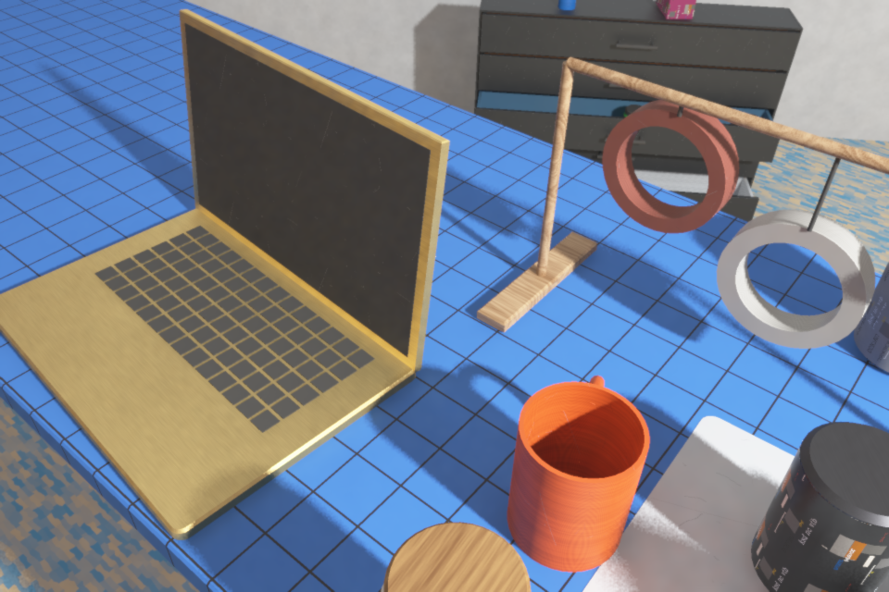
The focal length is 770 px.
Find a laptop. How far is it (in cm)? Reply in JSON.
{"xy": [246, 287], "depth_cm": 69.8}
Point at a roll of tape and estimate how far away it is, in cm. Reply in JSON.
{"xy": [707, 142], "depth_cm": 54.8}
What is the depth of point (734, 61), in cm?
209.0
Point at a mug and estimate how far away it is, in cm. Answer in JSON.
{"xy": [582, 448], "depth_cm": 53.6}
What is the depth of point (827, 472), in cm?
43.2
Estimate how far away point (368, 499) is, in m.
0.541
